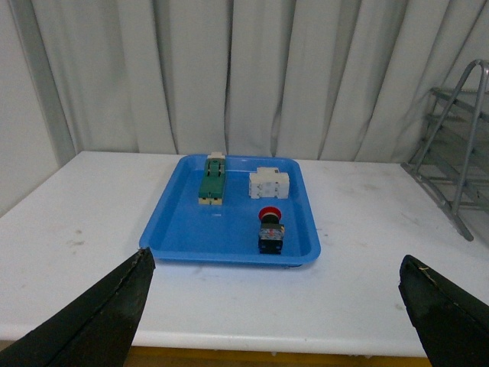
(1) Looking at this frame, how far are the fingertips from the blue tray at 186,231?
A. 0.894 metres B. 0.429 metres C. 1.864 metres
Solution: B
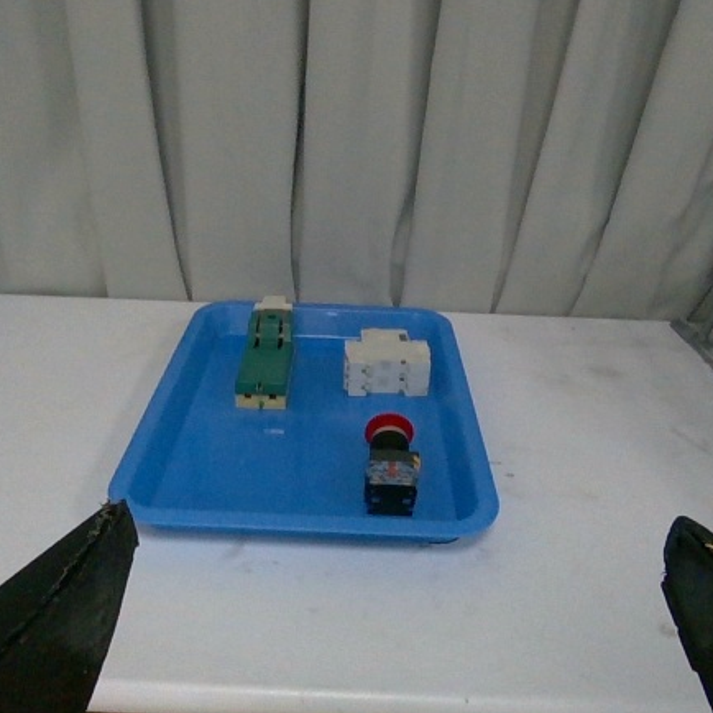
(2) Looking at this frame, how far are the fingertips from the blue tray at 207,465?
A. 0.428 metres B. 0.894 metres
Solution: A
